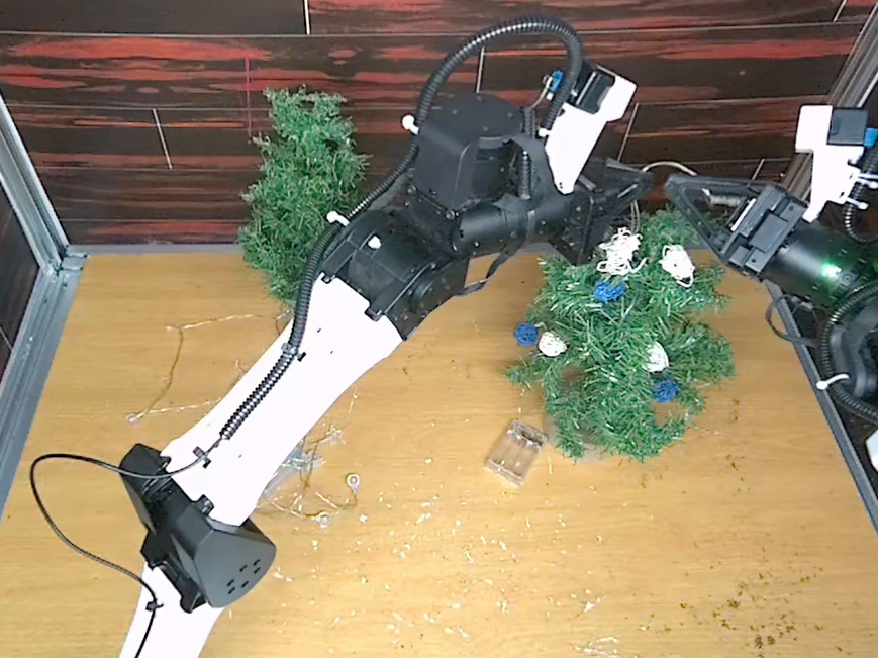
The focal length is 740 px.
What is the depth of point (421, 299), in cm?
51.2
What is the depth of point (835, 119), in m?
0.568
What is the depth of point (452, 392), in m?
1.054
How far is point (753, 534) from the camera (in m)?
0.918
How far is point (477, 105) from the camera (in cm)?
51.9
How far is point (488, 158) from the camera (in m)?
0.502
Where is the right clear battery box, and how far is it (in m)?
(517, 446), 0.984 m
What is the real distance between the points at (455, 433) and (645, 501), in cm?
25.8
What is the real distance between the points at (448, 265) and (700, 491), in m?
0.626
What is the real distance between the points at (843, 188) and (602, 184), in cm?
19.2
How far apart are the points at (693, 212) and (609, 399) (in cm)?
25.2
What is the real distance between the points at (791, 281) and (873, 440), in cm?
13.3
